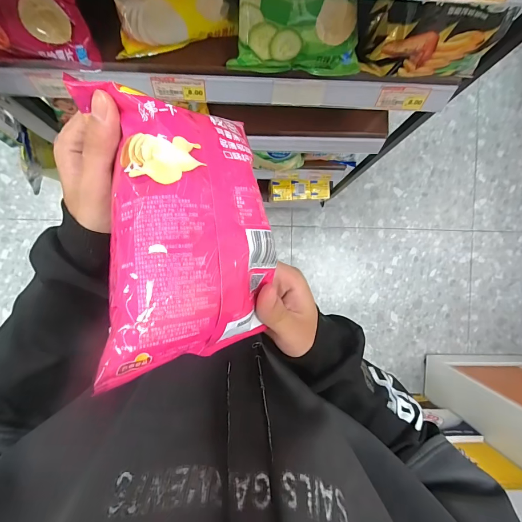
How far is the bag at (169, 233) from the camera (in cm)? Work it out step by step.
Endpoints: (67, 74), (99, 394)
Real span ≈ 20.5 cm
Span in the image = sqrt((99 - 67)^2 + (394 - 74)^2) = 322 px
Focal length ≈ 330 px
Distance from the camera = focal length * real span / span in the image = 330 * 20.5 / 322 = 21.0 cm
